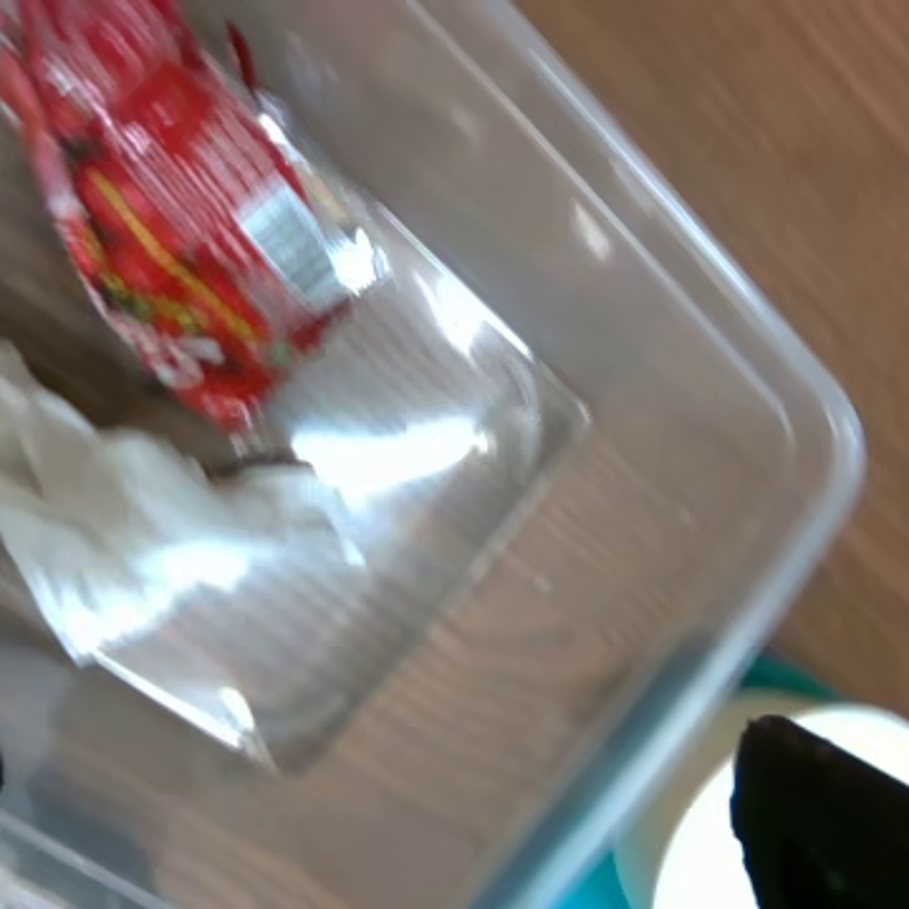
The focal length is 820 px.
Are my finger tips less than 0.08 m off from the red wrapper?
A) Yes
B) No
B
